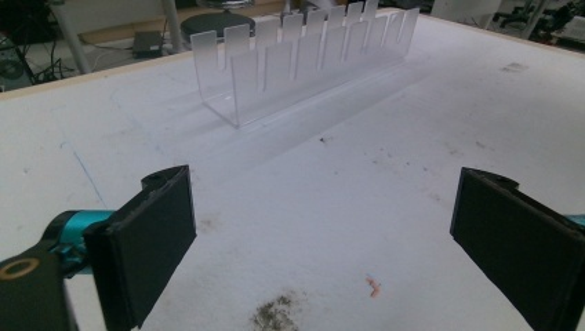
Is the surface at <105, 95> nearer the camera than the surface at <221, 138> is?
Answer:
no
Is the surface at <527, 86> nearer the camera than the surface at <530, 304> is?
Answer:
no
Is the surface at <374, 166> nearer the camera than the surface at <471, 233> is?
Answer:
no
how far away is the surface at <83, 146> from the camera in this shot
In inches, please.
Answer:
9.7
